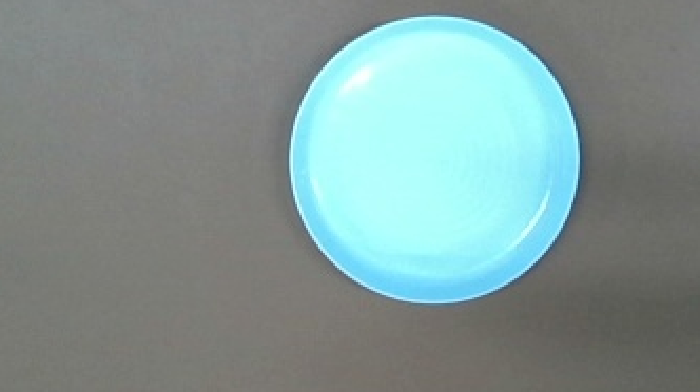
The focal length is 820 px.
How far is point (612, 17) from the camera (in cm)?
53.0
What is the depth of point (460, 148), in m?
0.537
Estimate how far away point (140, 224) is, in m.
0.555
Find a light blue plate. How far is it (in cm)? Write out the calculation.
Pixel: (435, 133)
Edge pixels: (289, 160), (578, 160)
Apparent span = 578 - 289 = 289 px
True span ≈ 18.6 cm
Distance from the camera = focal length × true span / apparent span = 820 × 18.6 / 289 = 52.8 cm
